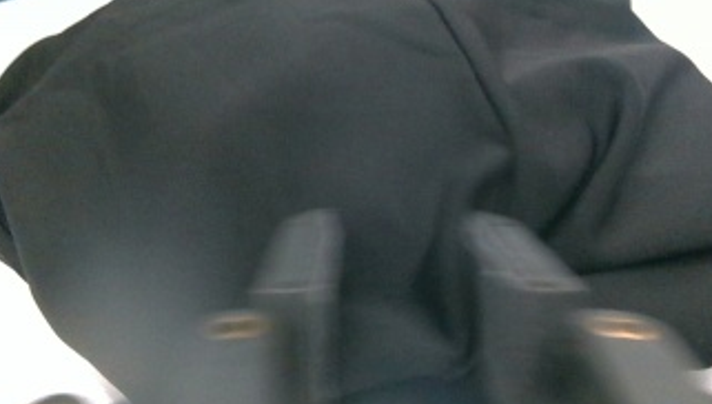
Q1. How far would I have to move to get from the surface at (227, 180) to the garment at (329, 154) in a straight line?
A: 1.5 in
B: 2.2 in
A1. A

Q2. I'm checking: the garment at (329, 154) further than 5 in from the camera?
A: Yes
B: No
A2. A

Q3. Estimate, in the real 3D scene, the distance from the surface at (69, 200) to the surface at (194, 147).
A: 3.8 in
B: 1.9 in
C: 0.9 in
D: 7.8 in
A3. B

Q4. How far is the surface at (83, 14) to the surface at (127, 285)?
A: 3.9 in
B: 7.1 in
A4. B

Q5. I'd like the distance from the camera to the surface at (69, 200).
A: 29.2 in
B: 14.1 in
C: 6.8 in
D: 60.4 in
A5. C

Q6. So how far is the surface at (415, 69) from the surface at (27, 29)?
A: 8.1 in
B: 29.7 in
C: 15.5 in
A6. A

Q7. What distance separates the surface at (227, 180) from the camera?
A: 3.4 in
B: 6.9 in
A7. B

